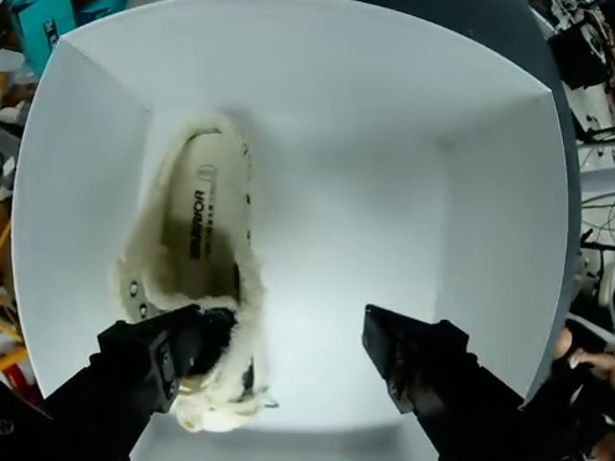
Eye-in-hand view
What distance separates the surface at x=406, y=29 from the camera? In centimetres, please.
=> 9.1 cm.
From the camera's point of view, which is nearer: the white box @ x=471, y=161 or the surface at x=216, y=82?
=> The surface at x=216, y=82.
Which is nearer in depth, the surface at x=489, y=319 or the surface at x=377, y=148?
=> The surface at x=489, y=319.
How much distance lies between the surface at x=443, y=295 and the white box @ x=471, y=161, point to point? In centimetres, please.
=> 12.4 cm.
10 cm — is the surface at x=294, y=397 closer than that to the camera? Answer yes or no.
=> No.
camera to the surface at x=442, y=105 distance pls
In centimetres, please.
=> 16.1 cm.
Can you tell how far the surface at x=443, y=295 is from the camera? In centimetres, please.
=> 22.0 cm.
